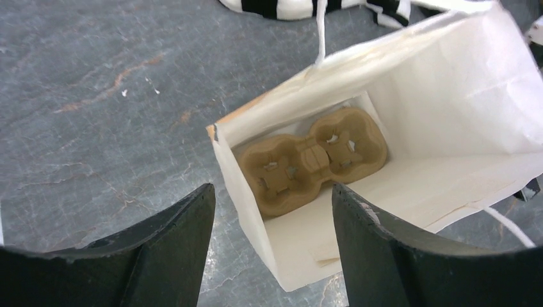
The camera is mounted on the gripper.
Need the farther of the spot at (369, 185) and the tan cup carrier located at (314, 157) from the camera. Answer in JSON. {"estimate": "tan cup carrier located at (314, 157)"}
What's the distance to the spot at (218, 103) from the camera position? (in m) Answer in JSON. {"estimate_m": 0.429}
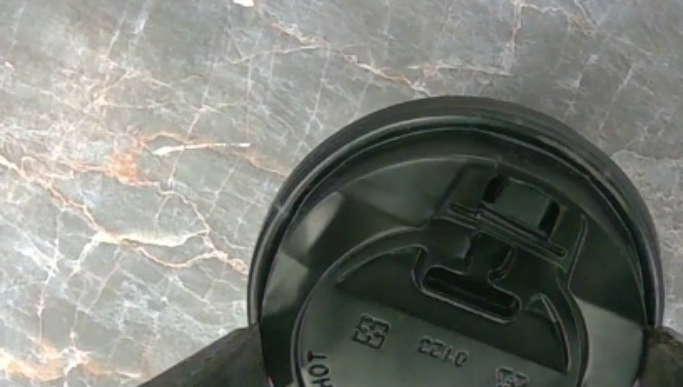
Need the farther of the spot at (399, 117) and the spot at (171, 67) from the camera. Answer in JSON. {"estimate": "spot at (171, 67)"}
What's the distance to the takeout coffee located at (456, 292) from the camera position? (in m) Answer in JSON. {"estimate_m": 0.137}
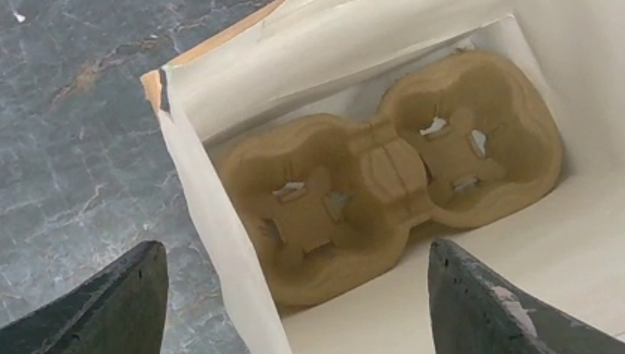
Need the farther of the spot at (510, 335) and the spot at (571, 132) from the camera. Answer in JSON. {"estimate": "spot at (571, 132)"}
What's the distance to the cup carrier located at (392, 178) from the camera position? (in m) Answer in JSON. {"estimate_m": 0.384}
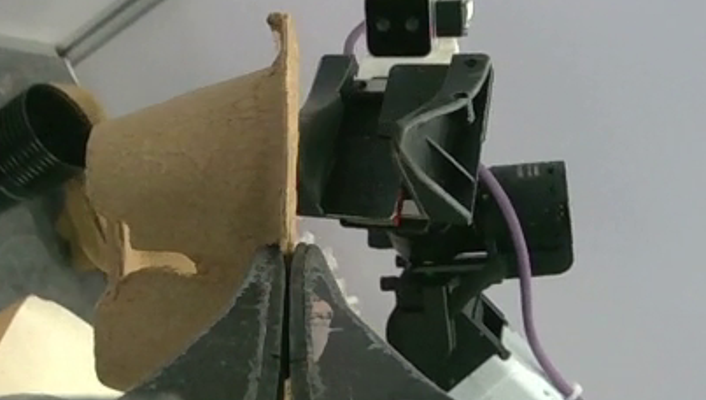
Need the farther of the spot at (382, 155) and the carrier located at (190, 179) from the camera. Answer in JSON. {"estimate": "spot at (382, 155)"}
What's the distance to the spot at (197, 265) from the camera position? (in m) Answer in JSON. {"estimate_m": 0.176}
